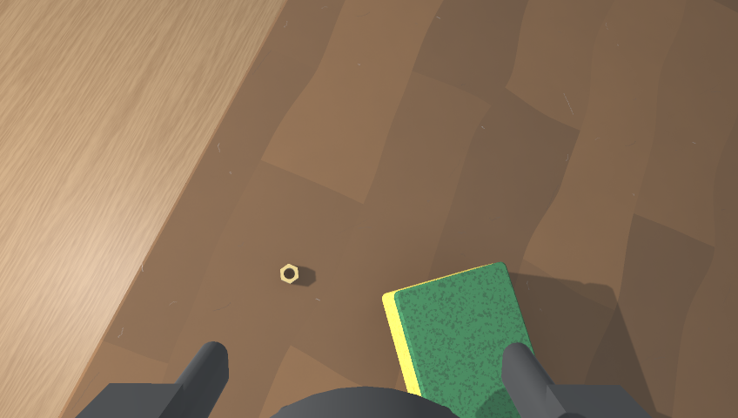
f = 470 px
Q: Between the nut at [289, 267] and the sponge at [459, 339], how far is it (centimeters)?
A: About 9.9 centimeters.
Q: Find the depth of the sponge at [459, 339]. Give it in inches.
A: 9.5 inches from the camera.
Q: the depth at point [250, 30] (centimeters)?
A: Roughly 114.5 centimeters.
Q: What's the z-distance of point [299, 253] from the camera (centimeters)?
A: 27.1 centimeters or so.
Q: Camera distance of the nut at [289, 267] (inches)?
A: Roughly 10.4 inches.
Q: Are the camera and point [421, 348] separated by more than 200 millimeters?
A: Yep
